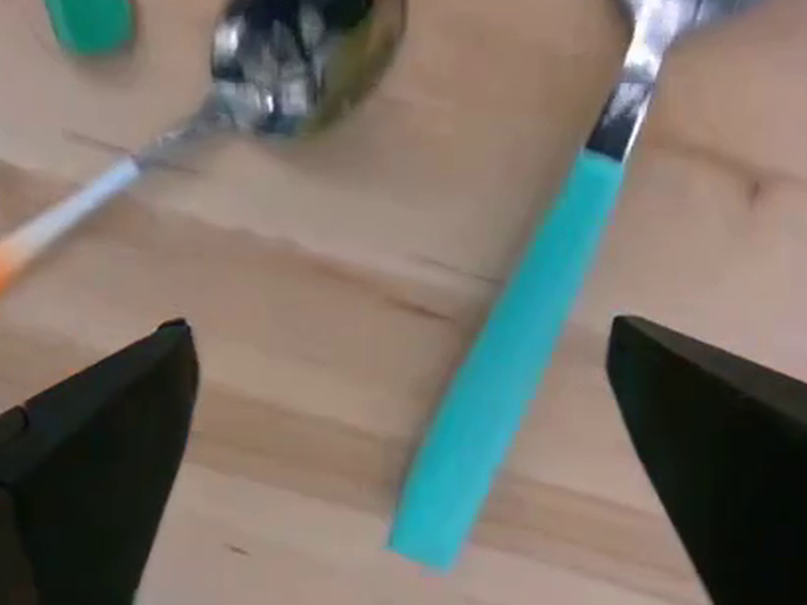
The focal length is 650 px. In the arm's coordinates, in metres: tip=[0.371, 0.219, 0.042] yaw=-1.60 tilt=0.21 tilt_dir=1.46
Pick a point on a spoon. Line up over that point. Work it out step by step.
Spoon: pixel (311, 28)
Going straight down, the gripper lands at: (442, 260)
Error right in the image ≈ -0.025 m
Error up in the image ≈ 0.052 m
Image right, in the arm's axes = (cos(yaw), sin(yaw)) = (cos(-1.60), sin(-1.60)) = (-0.029, -1.000)
Image up, in the arm's axes = (-sin(yaw), cos(yaw)) = (1.000, -0.029)
Move = error right · image right + error up · image up = -0.025 · (-0.029, -1.000) + 0.052 · (1.000, -0.029) = (0.053, 0.023) m
New position = tip + move = (0.371, 0.219) + (0.053, 0.023) = (0.424, 0.242) m
Distance to move = √(0.053² + 0.023²) = 0.058 m
Lined up before moving (within 0.02 m)? 0.058 ≥ 0.02, so no
